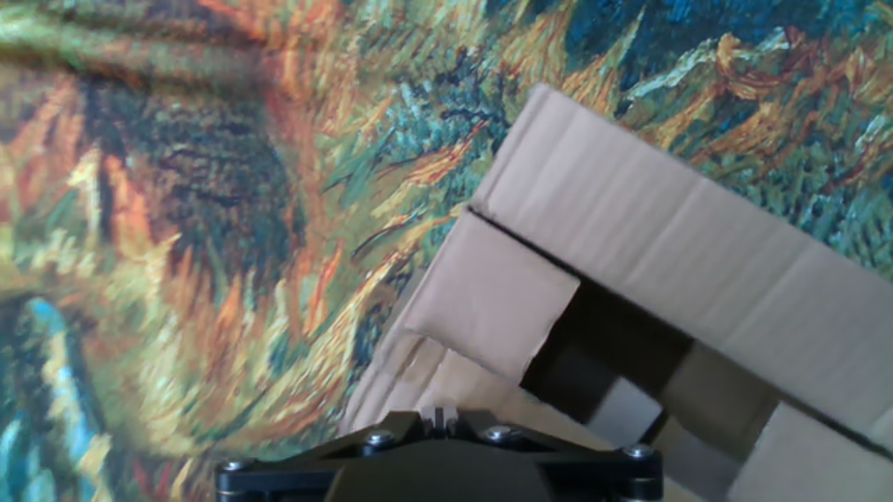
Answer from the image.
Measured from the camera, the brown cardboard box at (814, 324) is 23.2 cm away.
